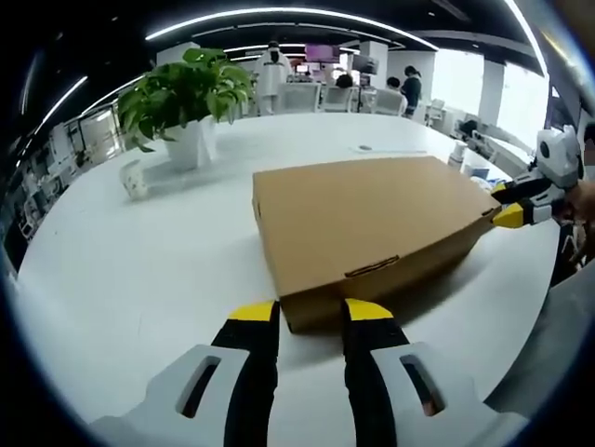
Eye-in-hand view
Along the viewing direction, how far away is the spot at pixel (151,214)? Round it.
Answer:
Close to 0.30 meters.
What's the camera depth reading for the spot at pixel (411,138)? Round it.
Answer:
I'd say 0.67 meters.
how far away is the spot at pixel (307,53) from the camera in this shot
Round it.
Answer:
The depth is 2.42 meters.
